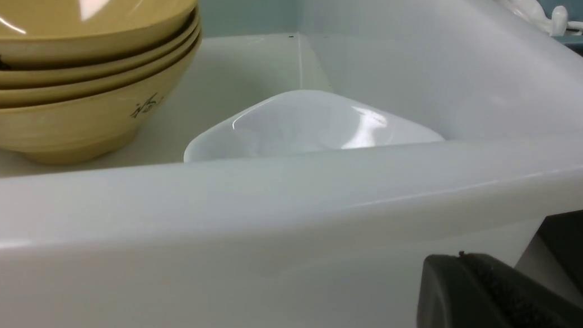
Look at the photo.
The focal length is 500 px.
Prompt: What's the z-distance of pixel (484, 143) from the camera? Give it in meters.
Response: 0.159

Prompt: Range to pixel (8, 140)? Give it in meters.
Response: 0.319

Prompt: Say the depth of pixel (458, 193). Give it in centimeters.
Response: 14.2

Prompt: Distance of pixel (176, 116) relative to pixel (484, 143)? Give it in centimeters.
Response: 33.5

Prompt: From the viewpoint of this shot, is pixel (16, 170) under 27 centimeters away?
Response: no

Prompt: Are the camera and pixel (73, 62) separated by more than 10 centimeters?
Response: yes

